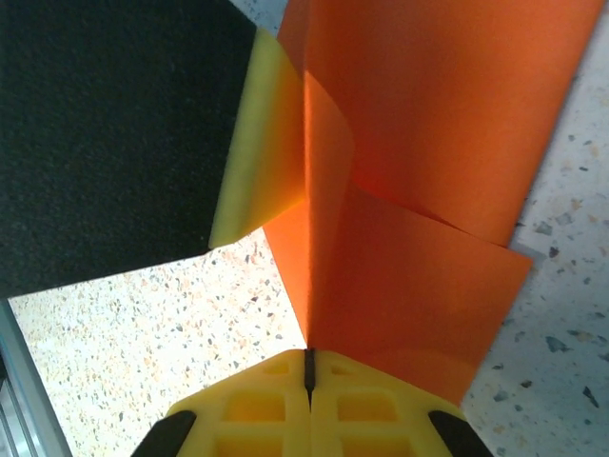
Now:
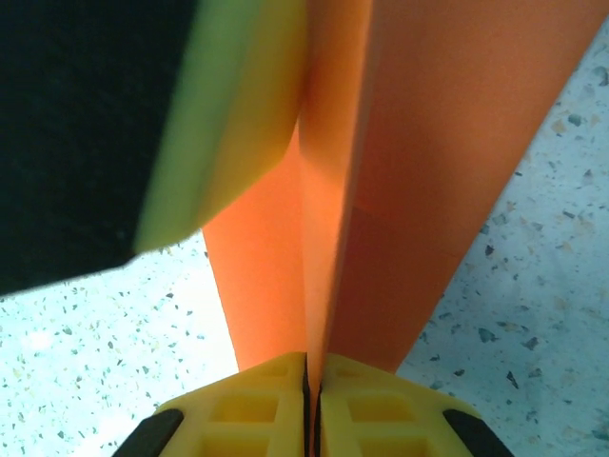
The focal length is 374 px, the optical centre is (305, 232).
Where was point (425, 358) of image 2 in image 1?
[488, 366]
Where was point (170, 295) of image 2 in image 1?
[254, 299]
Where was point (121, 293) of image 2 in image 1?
[217, 297]
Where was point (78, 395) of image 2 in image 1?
[187, 383]
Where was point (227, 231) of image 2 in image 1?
[299, 241]
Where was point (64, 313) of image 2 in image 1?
[177, 313]
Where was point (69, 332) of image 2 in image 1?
[181, 329]
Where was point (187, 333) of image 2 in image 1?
[268, 333]
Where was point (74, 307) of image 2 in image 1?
[184, 308]
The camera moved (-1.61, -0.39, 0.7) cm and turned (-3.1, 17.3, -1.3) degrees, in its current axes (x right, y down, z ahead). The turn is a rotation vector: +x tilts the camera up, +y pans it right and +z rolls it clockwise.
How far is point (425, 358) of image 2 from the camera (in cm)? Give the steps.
Match in image 1: (488, 366)
Lens distortion: small
Without the rotation = (488, 366) rotated by (3.1, -17.3, 1.3) degrees = (358, 335)
Disparity in x = 358 - 425 = -67 px
Pixels from centre = 358 - 305 = 53 px
Depth = (focal length * move right - pixels from centre * move ahead) / disparity = (374 * (-1.61) - 53 * 0.7) / (-67) = (-602.14 - 37.1) / (-67) = -639.24 / (-67) = 9.5 cm
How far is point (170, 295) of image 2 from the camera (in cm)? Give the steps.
Match in image 1: (254, 299)
Lens distortion: small
Without the rotation = (254, 299) rotated by (3.1, -17.3, 1.3) degrees = (130, 281)
Disparity in x = 130 - 170 = -40 px
Pixels from centre = 130 - 305 = -175 px
Depth = (focal length * move right - pixels from centre * move ahead) / disparity = (374 * (-1.61) - (-175) * 0.7) / (-40) = (-602.14 - (-122.5)) / (-40) = -479.64 / (-40) = 12.0 cm
